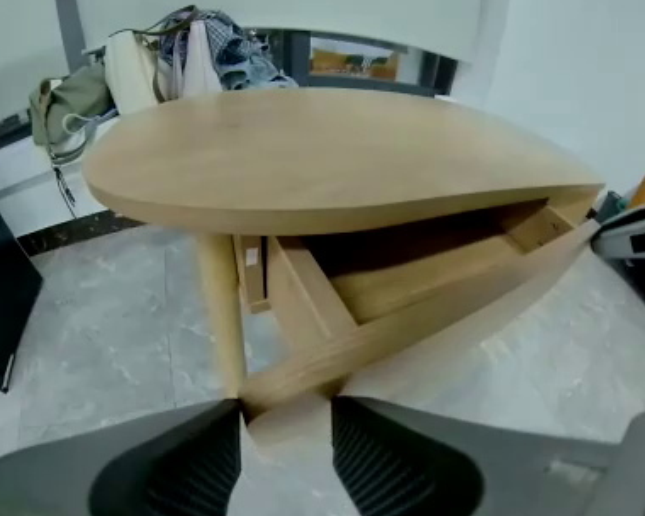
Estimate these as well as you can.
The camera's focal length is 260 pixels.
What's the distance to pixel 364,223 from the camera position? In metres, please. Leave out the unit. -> 0.130
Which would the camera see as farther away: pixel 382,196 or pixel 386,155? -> pixel 386,155
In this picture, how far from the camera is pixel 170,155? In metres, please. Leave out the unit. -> 0.155
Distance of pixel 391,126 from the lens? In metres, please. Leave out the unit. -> 0.268
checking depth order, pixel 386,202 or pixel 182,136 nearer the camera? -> pixel 386,202
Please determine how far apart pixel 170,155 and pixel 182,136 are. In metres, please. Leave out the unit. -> 0.049
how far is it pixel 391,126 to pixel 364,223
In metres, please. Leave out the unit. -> 0.197
